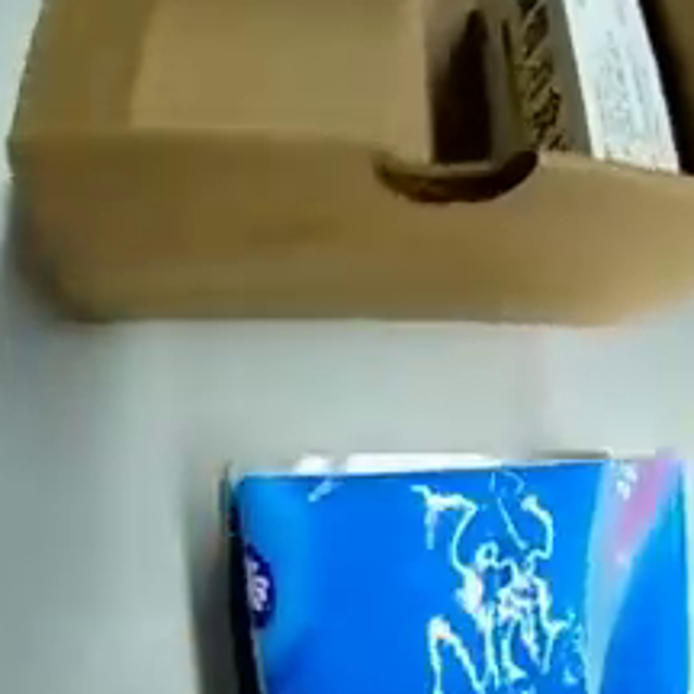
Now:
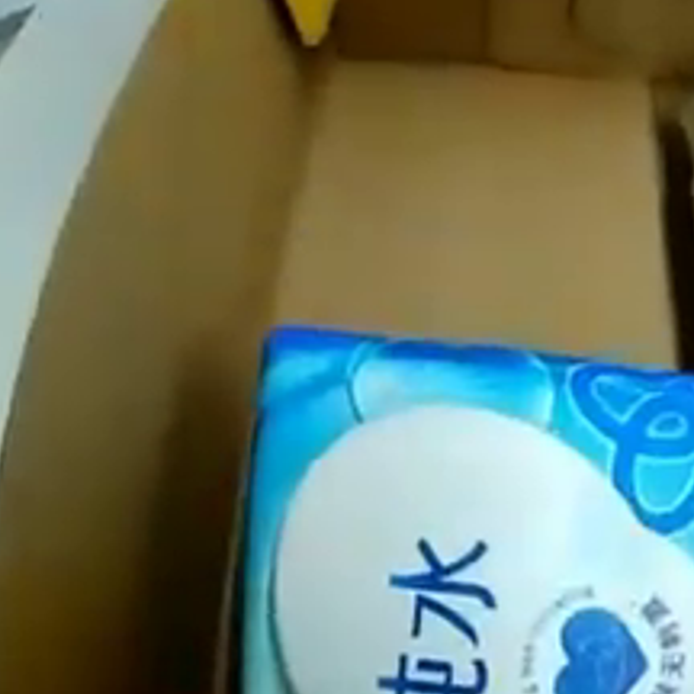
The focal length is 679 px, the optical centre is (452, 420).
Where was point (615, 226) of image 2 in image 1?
out of view
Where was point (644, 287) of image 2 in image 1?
out of view
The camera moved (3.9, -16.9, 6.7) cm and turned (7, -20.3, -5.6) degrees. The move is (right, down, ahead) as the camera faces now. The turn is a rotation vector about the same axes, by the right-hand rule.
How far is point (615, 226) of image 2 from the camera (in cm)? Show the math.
Same point in image 1: out of view, so can't triangulate
Estimated depth ≈ 17.8 cm
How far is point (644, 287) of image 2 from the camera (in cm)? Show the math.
Same point in image 1: out of view, so can't triangulate
Estimated depth ≈ 17.4 cm
